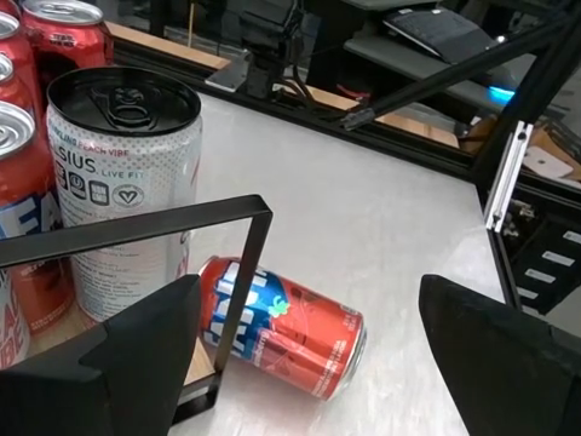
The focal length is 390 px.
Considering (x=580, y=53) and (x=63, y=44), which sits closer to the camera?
(x=63, y=44)

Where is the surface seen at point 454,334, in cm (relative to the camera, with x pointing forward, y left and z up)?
(9.0, -3.7, -2.6)

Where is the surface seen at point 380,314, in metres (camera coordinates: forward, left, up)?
(0.363, -0.082, -0.089)

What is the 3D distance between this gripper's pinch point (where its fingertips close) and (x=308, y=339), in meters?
0.152

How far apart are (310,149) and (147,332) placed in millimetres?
508

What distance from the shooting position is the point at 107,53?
0.297 meters

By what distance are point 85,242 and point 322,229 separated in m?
0.334

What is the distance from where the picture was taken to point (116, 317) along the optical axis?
0.248ft

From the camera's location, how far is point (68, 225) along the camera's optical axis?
0.513 feet

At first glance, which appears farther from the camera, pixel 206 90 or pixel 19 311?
pixel 206 90

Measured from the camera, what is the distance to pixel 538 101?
52.1 cm

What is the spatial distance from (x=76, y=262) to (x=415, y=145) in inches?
22.10

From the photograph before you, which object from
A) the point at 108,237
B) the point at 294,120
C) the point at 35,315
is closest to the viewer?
the point at 108,237

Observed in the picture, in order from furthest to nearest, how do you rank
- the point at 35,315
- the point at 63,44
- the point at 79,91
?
1. the point at 63,44
2. the point at 35,315
3. the point at 79,91

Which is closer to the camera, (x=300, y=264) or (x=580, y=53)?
(x=300, y=264)

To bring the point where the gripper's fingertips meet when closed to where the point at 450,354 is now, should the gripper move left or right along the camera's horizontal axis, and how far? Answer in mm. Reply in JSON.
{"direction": "right", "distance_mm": 32}

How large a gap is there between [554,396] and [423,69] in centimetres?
82.5

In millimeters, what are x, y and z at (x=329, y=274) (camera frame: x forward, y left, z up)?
(385, -38, -55)

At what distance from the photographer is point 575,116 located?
249.2 cm

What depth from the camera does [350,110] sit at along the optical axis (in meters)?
0.594

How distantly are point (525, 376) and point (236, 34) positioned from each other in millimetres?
582

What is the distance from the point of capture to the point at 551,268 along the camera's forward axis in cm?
64.5

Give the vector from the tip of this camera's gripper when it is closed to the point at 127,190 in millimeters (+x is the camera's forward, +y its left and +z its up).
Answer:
(28, 63, 30)

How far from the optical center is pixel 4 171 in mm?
153

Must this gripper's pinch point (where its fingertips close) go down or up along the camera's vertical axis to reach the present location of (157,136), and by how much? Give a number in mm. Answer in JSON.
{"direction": "up", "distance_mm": 48}

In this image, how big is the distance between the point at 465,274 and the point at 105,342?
1.433 ft

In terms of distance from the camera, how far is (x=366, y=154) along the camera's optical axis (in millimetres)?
589
